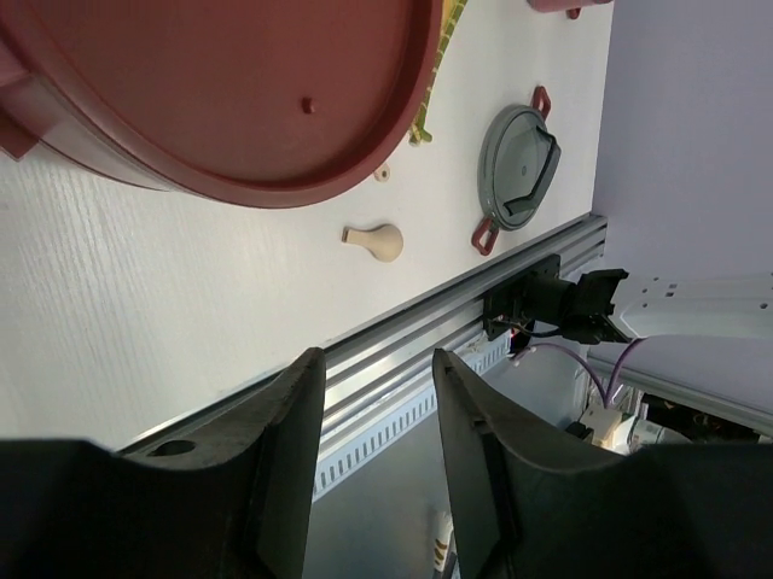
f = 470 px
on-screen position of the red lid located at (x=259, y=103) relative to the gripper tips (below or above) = above
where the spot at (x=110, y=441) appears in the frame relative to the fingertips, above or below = below
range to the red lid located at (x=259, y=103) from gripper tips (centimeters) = 8.6
